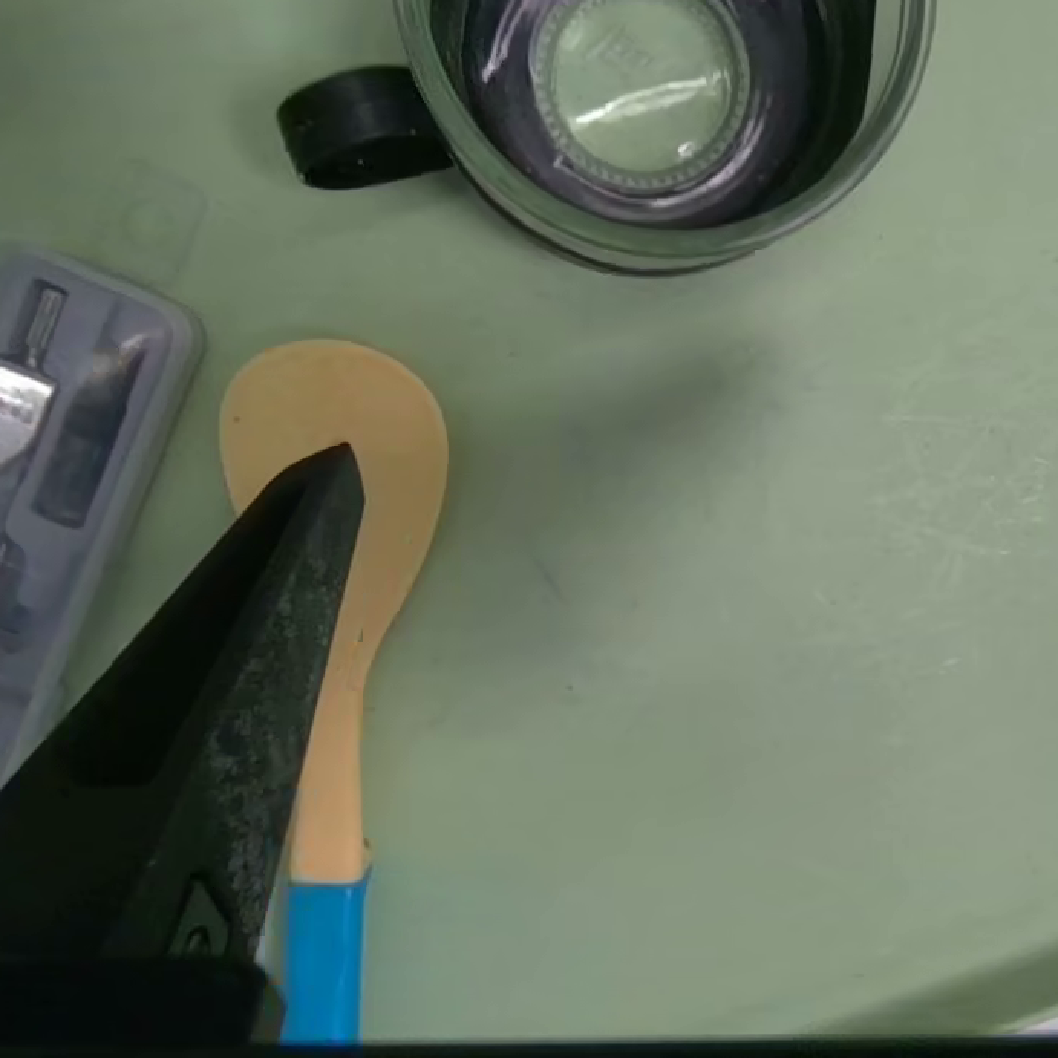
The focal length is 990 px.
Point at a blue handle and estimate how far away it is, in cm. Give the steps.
Location: (326, 907)
Endpoints: (287, 956), (362, 960)
Span in the image = sqrt((362 - 287)**2 + (960 - 956)**2) = 75 px
Physical span ~ 1.4 cm
Distance = focal length * physical span / span in the image = 990 * 1.4 / 75 = 18.5 cm
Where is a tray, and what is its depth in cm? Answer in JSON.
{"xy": [789, 795], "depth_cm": 20.8}
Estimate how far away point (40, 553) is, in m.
0.176
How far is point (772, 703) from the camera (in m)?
0.205
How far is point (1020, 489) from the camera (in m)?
0.204
